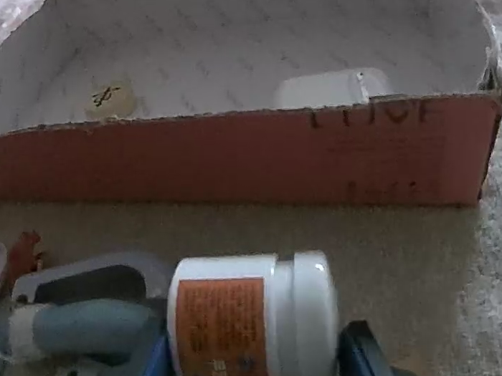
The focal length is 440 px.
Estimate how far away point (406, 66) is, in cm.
21.5
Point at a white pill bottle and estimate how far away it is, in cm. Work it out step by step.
Pixel: (254, 325)
Edges: (168, 328), (337, 320)
Size in pixels = sqrt((337 - 168)**2 + (328 - 320)**2) = 169 px
Real size ~ 4.3 cm
Depth = focal length * real size / size in pixels = 440 * 4.3 / 169 = 11.2 cm
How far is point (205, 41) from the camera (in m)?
0.276
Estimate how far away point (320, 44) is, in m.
0.244
